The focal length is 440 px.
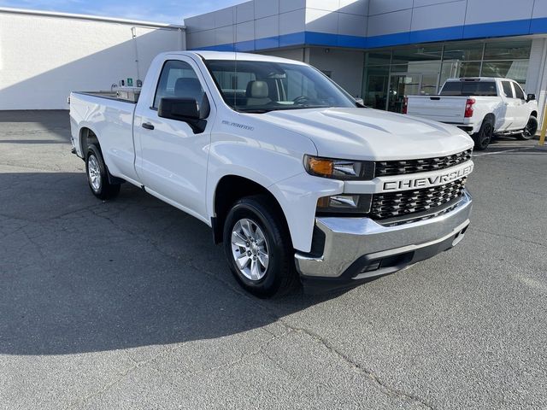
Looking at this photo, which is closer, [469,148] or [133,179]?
[469,148]

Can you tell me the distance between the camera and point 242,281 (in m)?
3.77

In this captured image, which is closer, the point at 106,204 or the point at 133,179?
the point at 133,179

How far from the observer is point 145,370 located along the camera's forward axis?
2.81 meters

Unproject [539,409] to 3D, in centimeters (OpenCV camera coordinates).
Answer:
(151, 116, 248)

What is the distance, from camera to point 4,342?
306cm

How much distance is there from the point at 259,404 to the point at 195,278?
1.77 m

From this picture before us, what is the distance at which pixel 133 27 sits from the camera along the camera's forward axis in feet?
94.7

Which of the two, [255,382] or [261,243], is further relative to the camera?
[261,243]

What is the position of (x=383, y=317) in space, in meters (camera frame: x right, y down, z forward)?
(0.87, 0.89, 3.47)

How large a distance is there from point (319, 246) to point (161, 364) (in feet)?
4.25

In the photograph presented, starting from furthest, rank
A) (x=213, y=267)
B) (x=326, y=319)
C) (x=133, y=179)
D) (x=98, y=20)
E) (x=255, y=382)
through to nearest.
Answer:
(x=98, y=20) > (x=133, y=179) > (x=213, y=267) > (x=326, y=319) > (x=255, y=382)

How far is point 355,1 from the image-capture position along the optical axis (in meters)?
21.3

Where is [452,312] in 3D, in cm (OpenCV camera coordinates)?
(145, 87, 355)

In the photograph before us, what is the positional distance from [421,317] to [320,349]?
3.13ft

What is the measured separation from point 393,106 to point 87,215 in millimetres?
20325

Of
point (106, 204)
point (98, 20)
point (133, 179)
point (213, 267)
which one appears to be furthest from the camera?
point (98, 20)

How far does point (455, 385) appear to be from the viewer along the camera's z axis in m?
2.68

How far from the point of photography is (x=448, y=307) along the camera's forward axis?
142 inches

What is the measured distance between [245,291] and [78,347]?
138 cm

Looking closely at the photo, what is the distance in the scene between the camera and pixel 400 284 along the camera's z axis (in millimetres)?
4012

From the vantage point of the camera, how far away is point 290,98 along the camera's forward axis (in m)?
4.43

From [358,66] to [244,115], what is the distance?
2238 centimetres
